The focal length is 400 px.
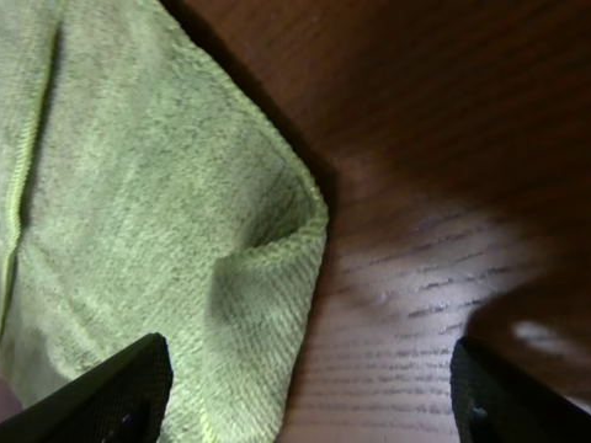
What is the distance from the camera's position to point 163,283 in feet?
0.51

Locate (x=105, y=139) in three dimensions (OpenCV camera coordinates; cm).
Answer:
(-7.3, -3.1, 15.5)

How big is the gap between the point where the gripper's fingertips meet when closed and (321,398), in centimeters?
4.1

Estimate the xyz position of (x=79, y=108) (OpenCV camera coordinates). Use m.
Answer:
(-0.085, -0.045, 0.159)

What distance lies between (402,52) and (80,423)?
91 mm

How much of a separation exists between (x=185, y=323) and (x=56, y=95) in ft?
0.35

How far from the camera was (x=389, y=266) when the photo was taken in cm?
10.2

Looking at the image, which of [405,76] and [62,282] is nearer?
[405,76]

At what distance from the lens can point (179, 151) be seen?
0.13m

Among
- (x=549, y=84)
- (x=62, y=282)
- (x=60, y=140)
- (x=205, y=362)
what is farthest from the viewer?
(x=62, y=282)

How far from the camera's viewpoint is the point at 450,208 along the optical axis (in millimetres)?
89

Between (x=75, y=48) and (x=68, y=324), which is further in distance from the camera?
(x=68, y=324)

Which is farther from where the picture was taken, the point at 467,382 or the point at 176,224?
the point at 176,224

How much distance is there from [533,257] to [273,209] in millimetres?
67

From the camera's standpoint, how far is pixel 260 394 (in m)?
0.12

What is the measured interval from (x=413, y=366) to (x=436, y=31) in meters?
0.08

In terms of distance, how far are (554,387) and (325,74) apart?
0.09 m

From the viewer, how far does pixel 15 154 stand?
18.2 centimetres

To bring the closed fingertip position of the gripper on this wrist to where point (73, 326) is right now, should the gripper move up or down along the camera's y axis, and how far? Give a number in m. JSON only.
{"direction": "down", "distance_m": 0.020}

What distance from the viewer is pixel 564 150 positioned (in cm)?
7.4

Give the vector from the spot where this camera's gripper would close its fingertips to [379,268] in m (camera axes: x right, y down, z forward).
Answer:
(0.019, -0.022, 0.009)

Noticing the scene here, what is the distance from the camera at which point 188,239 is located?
141 mm

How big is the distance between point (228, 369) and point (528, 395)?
8.7 centimetres

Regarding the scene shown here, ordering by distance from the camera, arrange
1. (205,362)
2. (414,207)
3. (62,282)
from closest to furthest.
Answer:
(414,207) → (205,362) → (62,282)

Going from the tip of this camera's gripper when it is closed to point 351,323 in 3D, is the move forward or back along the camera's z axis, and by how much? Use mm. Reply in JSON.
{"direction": "forward", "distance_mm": 18}

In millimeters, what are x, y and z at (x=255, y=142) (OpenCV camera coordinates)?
(-11, -23, 115)

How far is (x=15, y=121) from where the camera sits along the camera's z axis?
0.18m
